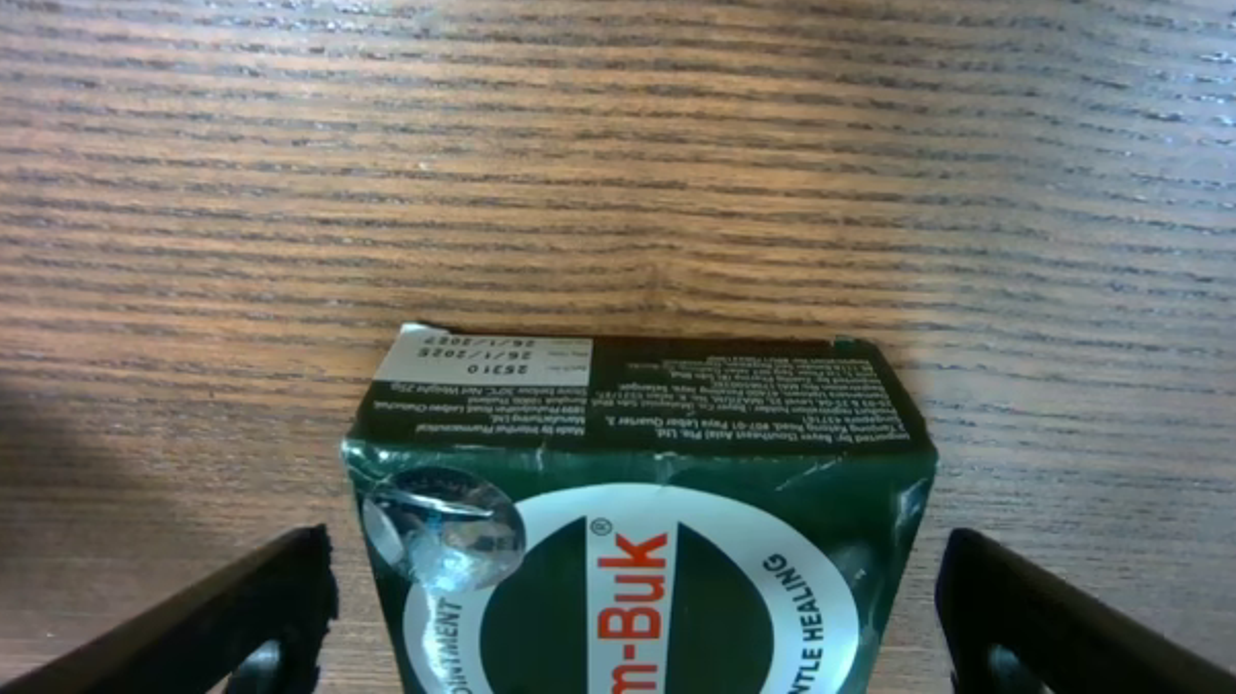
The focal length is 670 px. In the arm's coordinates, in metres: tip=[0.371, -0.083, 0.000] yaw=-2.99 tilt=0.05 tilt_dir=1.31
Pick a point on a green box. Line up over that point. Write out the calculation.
Green box: at (639, 467)
Going straight down, the gripper lands at: (634, 562)
Offset right in the picture ~ 0.000 m
Offset up in the picture ~ 0.029 m
Picture right, in the arm's axes = (cos(yaw), sin(yaw)) = (cos(-2.99), sin(-2.99)) = (-0.989, -0.151)
Picture up, in the arm's axes = (-sin(yaw), cos(yaw)) = (0.151, -0.989)
Move = offset right * picture right + offset up * picture up = 0.000 * (-0.989, -0.151) + 0.029 * (0.151, -0.989) = (0.004, -0.029) m
New position = tip + move = (0.371, -0.083) + (0.004, -0.029) = (0.375, -0.112) m
Distance to move = sqrt(0.004**2 + (-0.029)**2) = 0.029 m
Lined up before moving (within 0.02 m)? 0.029 >= 0.02, so no
